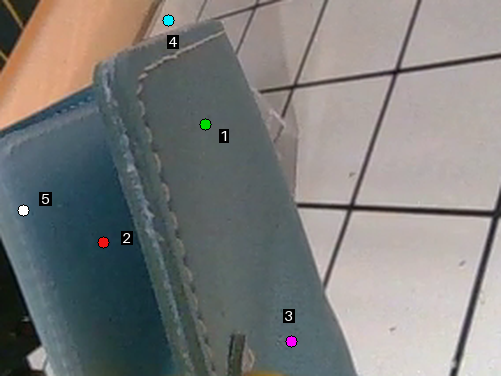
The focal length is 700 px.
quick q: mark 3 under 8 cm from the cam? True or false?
False.
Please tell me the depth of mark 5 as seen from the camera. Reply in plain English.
Mark 5 sits 10.1 cm from the camera.
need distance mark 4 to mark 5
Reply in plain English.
The real-world distance between mark 4 and mark 5 is approximately 71.7 cm.
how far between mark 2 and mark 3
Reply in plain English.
The segment joining mark 2 and mark 3 has a length of 4.1 cm.
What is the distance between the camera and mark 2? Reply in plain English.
Measured from the camera, mark 2 is 10.5 cm away.
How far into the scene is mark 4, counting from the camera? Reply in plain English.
Mark 4 lies at roughly 78.8 cm from the camera.
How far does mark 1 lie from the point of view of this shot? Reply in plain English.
The camera sees mark 1 at a depth of 10.3 cm.
